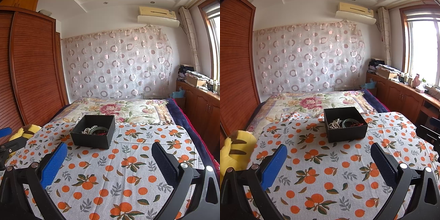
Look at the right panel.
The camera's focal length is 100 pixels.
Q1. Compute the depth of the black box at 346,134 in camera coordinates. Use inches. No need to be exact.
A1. Roughly 12 in.

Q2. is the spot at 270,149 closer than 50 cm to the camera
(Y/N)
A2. Y.

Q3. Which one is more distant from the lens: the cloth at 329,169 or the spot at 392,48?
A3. The spot at 392,48.

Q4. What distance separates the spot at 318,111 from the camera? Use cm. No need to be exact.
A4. Roughly 105 cm.

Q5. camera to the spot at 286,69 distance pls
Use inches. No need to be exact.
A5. Roughly 73 in.

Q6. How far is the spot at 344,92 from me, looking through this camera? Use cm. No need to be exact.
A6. Roughly 146 cm.

